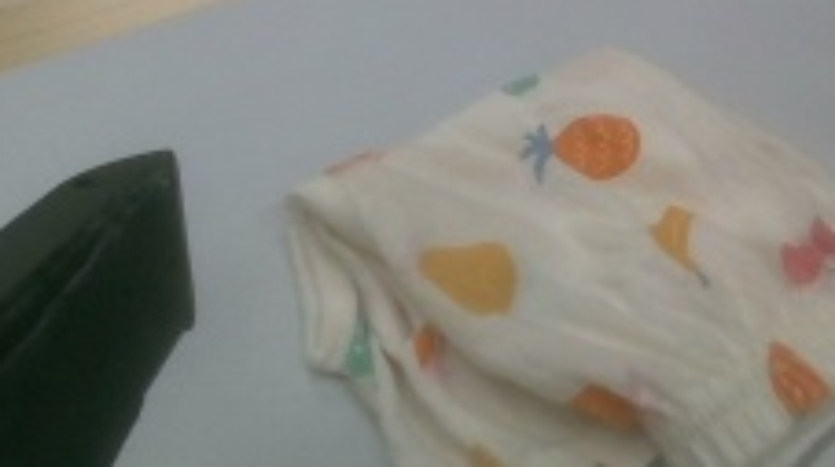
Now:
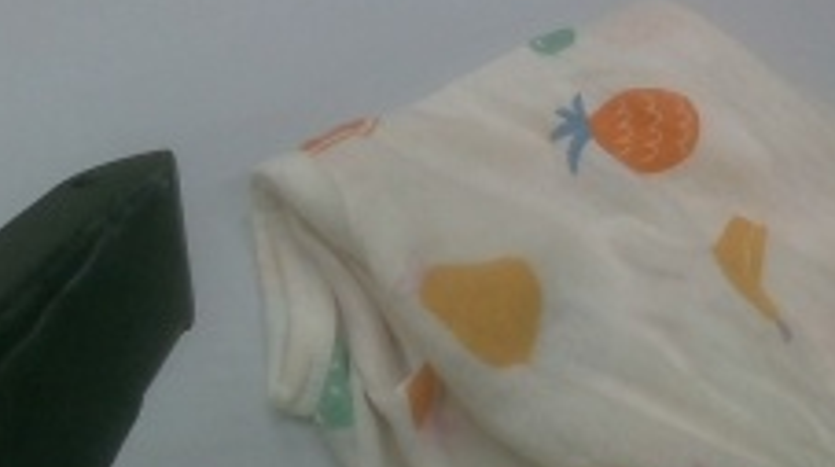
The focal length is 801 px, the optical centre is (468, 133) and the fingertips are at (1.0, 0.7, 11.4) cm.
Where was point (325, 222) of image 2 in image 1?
[344, 224]
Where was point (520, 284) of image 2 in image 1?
[497, 260]
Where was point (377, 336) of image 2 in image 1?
[389, 307]
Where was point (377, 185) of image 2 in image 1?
[384, 194]
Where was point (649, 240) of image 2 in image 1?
[599, 226]
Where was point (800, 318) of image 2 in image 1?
[717, 272]
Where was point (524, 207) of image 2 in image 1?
[500, 208]
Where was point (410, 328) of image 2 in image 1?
[413, 294]
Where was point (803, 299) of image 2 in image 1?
[721, 259]
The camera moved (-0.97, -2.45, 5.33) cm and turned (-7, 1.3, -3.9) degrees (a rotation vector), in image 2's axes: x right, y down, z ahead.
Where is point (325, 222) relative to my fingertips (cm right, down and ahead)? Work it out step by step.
In image 1: (344, 224)
Lens distortion: small
Corrected for the turn = (344, 224) rotated by (7, -1.3, 3.9) degrees = (324, 117)
Parallax in y = 117 - 222 = -105 px
Pixels from centre = 117 - 133 = -16 px
Depth = (focal length · move down - pixels from centre · move ahead) / parallax = (801 · (-2.45) - (-16) · 5.33) / (-105) = (-1962.45 - (-85.28)) / (-105) = -1877.17 / (-105) = 17.9 cm
Right of the camera = (x - centre x) · depth / focal length = (325 - 468) · 17.9 / 801 = -3.2 cm
Down from the camera = (y - centre y) · depth / focal length = (222 - 133) · 17.9 / 801 = 2.0 cm
From the fingertips = (right, down, depth) - fingertips = (-3.2, 2.0, 17.9) - (1.0, 0.7, 11.4) = (-4.2, 1.3, 6.5) cm
Between the fingers? no
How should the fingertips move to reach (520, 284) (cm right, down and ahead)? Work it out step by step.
In image 1: (497, 260)
Lens distortion: small
Corrected for the turn = (497, 260) rotated by (7, -1.3, 3.9) degrees = (473, 162)
Parallax in y = 162 - 284 = -122 px
Pixels from centre = 162 - 133 = 29 px
Depth = (focal length · move down - pixels from centre · move ahead) / parallax = (801 · (-2.45) - 29 · 5.33) / (-122) = (-1962.45 - 154.57) / (-122) = -2117.02 / (-122) = 17.4 cm
Right of the camera = (x - centre x) · depth / focal length = (520 - 468) · 17.4 / 801 = 1.1 cm
Down from the camera = (y - centre y) · depth / focal length = (284 - 133) · 17.4 / 801 = 3.3 cm
From the fingertips = (right, down, depth) - fingertips = (1.1, 3.3, 17.4) - (1.0, 0.7, 11.4) = (0.1, 2.6, 6.0) cm
Between the fingers? no
